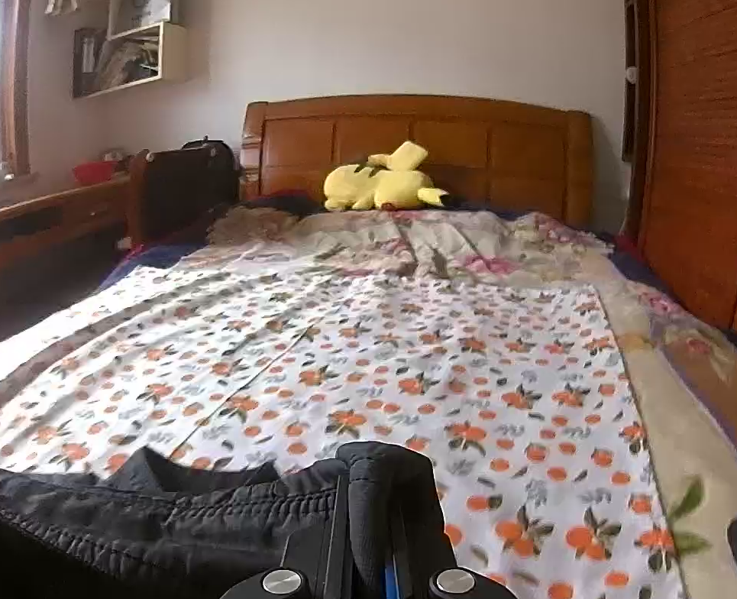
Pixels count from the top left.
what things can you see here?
there's a bed with a wooden headboard, a fruit-print sheet, a floral blanket, a yellow plush toy, dark grey fabric, a wall shelf and a red container.
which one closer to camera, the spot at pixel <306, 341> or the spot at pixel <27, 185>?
spot at pixel <306, 341>
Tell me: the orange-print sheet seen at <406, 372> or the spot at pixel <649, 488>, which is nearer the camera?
spot at pixel <649, 488>
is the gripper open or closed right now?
it's closed on some dark grey fabric.
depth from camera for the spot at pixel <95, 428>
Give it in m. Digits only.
0.50
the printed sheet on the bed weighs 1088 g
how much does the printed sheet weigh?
1088 g
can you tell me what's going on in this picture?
a gripper is holding a dark grey piece of fabric over a bed covered with a fruit-print sheet, with a yellow plush toy near the headboard.
